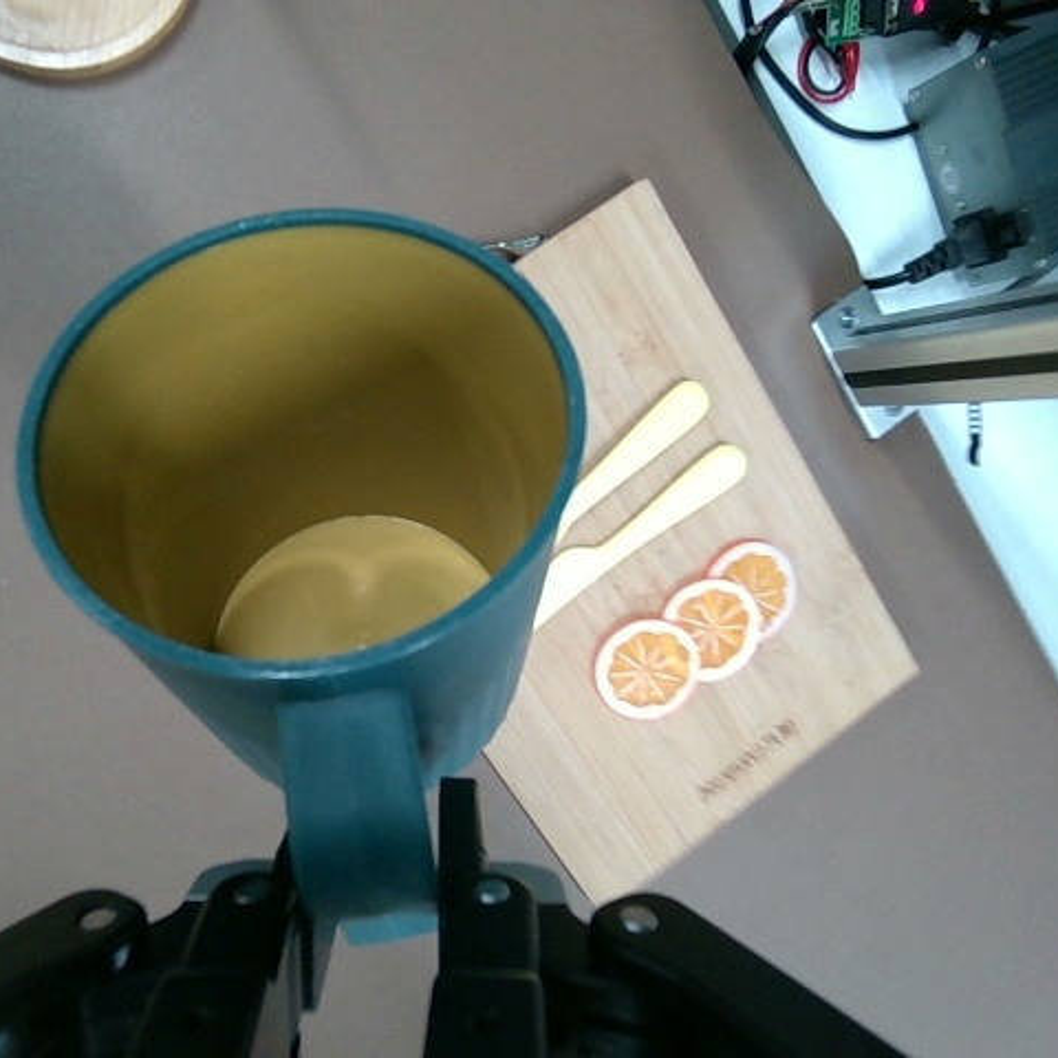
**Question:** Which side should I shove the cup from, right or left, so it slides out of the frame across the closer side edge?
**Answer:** right

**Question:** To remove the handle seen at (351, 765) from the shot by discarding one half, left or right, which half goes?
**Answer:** left

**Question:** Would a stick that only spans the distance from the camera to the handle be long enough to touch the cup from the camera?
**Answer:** no

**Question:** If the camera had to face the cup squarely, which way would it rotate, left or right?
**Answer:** left

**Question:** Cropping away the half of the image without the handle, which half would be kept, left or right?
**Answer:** left

